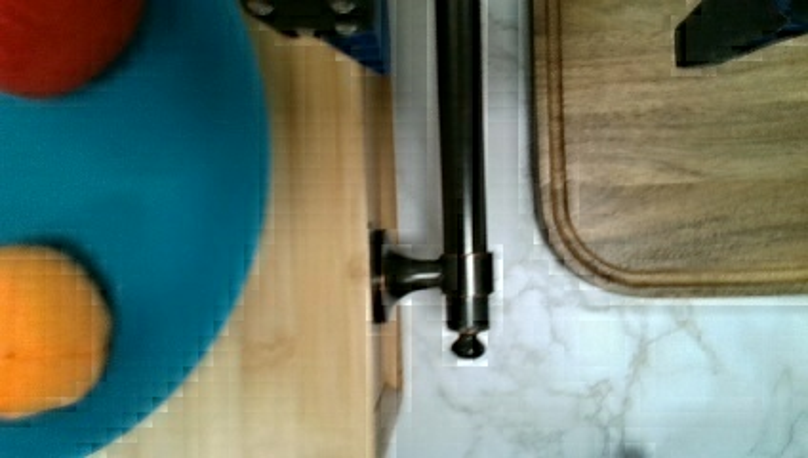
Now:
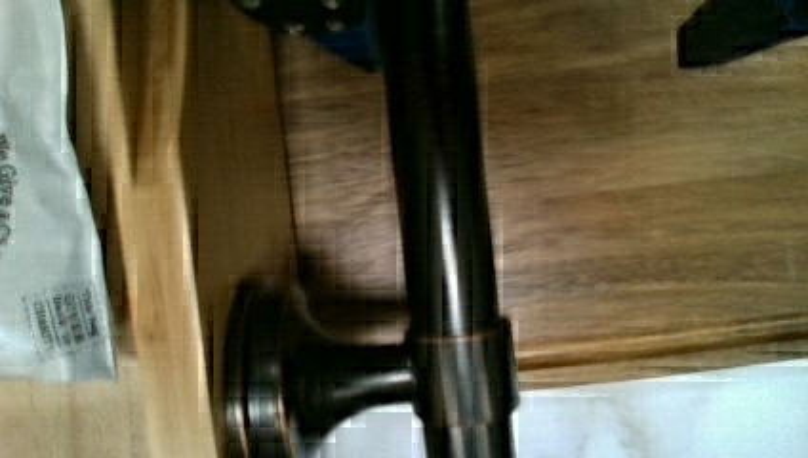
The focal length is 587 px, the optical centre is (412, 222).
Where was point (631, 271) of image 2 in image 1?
out of view
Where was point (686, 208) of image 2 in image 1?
out of view
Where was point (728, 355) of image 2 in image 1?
out of view
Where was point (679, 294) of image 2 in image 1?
out of view
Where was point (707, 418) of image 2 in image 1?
out of view
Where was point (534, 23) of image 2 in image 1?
out of view
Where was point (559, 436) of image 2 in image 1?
out of view
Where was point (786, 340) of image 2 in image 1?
out of view
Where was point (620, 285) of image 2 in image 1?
out of view
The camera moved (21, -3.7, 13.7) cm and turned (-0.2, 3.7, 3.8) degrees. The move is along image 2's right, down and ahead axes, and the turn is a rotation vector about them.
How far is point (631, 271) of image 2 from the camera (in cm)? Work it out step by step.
In image 1: out of view, so can't triangulate
Estimated depth ≈ 20.3 cm
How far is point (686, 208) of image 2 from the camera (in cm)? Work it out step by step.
In image 1: out of view, so can't triangulate
Estimated depth ≈ 20.3 cm
